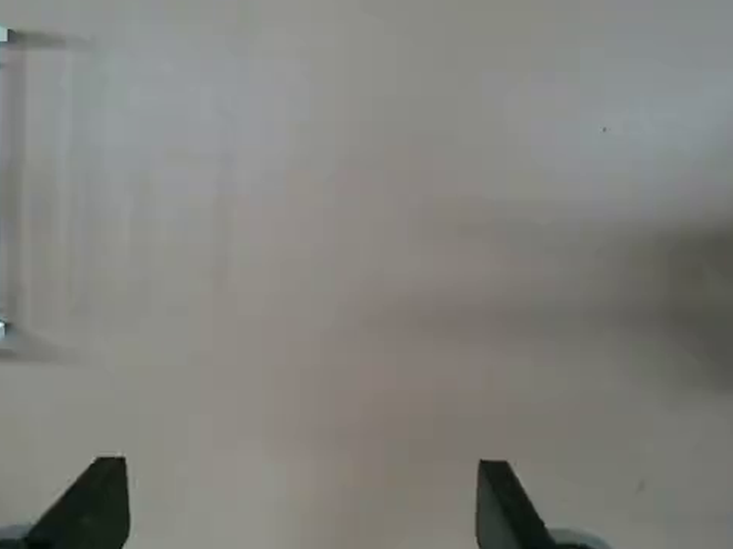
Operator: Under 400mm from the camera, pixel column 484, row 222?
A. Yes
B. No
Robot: B
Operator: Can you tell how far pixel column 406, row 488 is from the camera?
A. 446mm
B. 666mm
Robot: B
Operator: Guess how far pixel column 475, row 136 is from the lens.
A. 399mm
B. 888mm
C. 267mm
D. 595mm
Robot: D
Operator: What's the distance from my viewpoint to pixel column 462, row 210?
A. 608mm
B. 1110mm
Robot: A
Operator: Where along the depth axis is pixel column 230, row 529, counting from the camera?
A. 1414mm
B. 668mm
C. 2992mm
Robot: B
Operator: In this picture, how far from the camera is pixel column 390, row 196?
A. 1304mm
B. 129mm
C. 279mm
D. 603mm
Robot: D
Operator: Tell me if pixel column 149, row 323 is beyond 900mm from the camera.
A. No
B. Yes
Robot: A
